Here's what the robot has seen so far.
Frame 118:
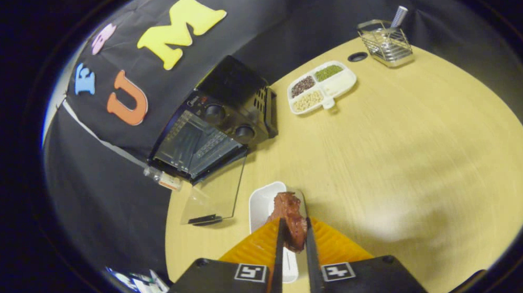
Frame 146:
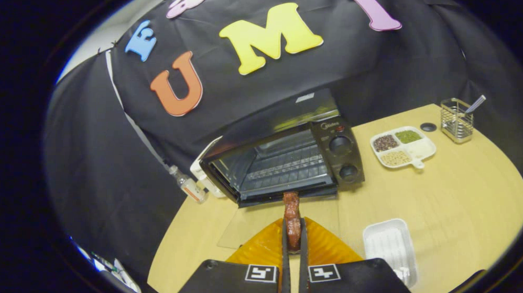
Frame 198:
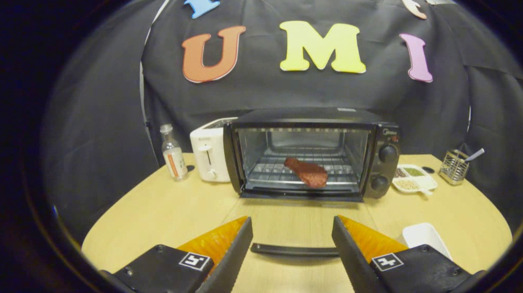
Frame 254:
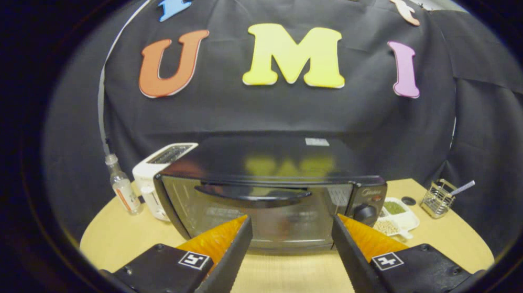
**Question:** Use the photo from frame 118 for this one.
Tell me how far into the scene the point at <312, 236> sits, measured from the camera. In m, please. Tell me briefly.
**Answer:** Depth: 0.099 meters.

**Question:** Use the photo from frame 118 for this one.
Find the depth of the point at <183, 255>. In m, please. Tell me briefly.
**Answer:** Maybe 0.395 meters.

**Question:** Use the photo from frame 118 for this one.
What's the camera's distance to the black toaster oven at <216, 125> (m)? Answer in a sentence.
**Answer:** The depth is 0.314 meters.

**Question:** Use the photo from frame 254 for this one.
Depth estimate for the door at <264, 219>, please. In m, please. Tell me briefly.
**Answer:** About 0.211 meters from the camera.

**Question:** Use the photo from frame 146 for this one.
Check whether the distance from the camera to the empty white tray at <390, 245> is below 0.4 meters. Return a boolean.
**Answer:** True

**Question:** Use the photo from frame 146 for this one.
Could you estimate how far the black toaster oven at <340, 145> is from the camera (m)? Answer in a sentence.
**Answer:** The black toaster oven at <340, 145> sits about 0.257 meters away.

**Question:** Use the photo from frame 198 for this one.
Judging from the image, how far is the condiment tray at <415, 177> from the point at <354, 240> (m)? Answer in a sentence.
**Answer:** That's roughly 0.421 meters.

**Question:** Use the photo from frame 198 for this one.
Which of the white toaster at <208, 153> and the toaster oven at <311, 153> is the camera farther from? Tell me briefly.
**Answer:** Probably the toaster oven.

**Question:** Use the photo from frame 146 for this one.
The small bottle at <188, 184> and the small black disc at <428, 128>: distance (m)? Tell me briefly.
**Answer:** Close to 0.839 meters.

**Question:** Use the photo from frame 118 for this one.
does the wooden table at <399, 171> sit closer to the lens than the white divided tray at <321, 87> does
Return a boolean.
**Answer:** True

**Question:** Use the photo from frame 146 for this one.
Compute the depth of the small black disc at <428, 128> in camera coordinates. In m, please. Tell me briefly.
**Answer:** About 0.306 meters.

